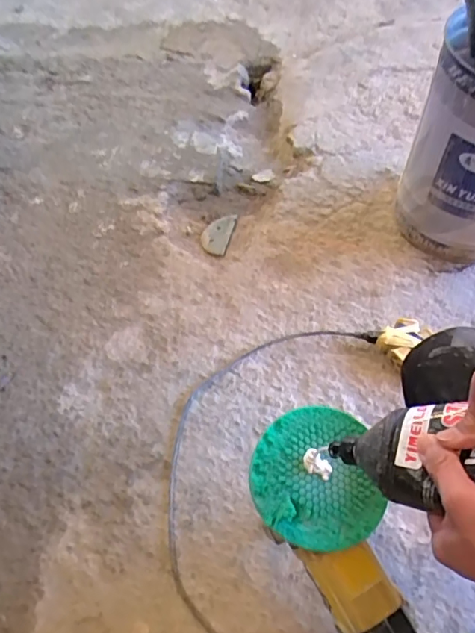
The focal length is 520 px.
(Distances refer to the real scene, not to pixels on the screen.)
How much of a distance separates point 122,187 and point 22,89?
1.636 feet

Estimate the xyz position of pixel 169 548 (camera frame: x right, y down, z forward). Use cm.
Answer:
(-9.9, 33.9, 73.2)

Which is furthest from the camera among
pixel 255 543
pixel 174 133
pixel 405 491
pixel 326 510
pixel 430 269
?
pixel 174 133

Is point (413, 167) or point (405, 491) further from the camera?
point (413, 167)

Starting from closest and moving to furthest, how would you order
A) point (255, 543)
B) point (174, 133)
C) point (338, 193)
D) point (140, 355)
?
1. point (255, 543)
2. point (140, 355)
3. point (338, 193)
4. point (174, 133)

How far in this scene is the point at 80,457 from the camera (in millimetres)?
814

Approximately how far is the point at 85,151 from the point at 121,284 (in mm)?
423

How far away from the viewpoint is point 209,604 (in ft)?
2.258

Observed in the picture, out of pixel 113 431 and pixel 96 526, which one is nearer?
pixel 96 526

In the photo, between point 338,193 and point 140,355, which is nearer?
point 140,355

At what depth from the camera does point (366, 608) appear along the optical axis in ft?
1.932

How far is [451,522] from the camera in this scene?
37.4 centimetres

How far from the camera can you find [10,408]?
2.873ft

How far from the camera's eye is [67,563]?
0.725m

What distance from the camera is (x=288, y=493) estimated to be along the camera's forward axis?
1.831ft

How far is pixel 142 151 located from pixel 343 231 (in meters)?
0.521

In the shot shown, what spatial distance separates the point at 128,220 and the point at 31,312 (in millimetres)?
285

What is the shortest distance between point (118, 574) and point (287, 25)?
5.108 feet

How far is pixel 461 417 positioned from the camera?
437 mm

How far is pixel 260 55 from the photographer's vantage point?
1.548 m

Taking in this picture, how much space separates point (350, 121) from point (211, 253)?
21.16 inches

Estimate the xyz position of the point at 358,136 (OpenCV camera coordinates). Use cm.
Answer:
(28.6, -42.3, 126.8)

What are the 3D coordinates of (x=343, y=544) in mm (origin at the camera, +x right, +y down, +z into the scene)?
(116, 249, 547)
